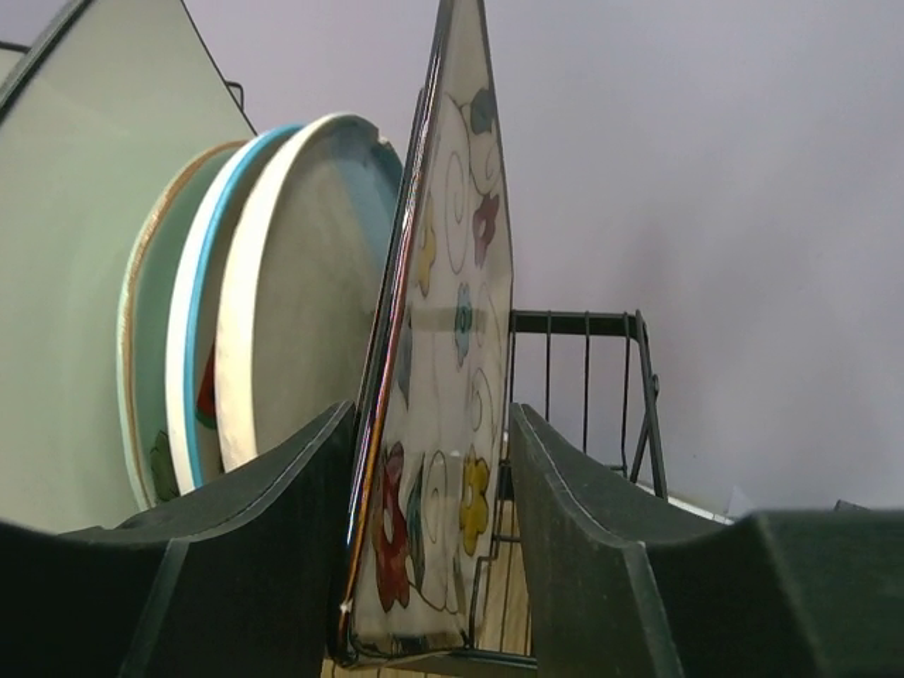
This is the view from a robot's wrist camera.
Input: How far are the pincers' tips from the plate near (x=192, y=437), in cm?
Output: ~6.9 centimeters
